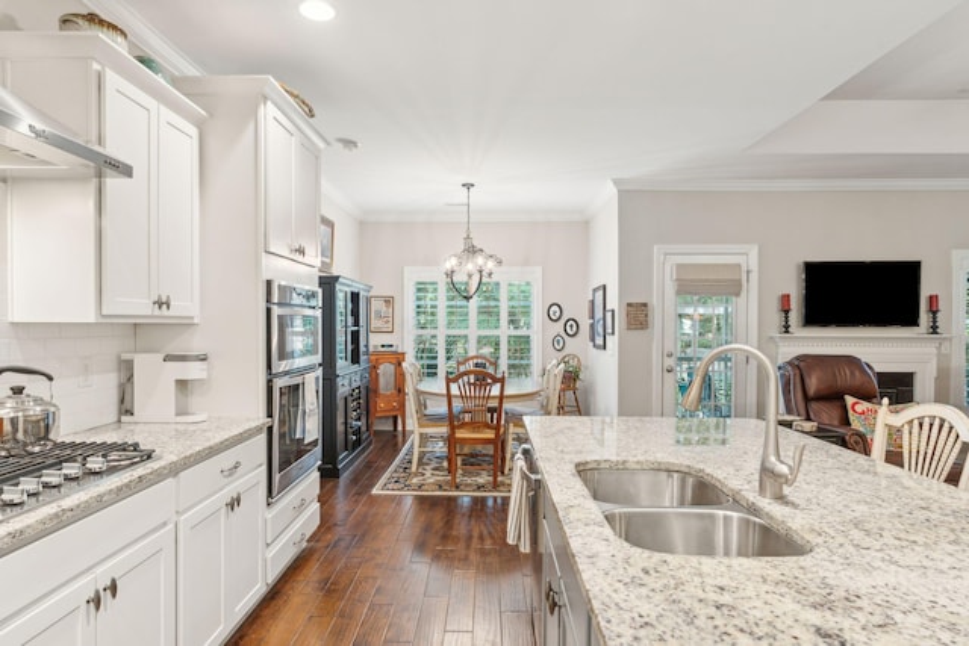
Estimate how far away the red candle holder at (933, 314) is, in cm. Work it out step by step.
Endpoints: (934, 293), (934, 334)
True size ≈ 37.1 cm
Size in the image = 334 - 293 = 41 px
Focal length ≈ 560 px
Distance = focal length · true size / size in the image = 560 · 37.1 / 41 = 506.7 cm
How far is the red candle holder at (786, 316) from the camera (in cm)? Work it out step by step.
Endpoints: (785, 292), (785, 334)
True size ≈ 38.1 cm
Size in the image = 334 - 292 = 42 px
Distance = focal length · true size / size in the image = 560 · 38.1 / 42 = 508.0 cm
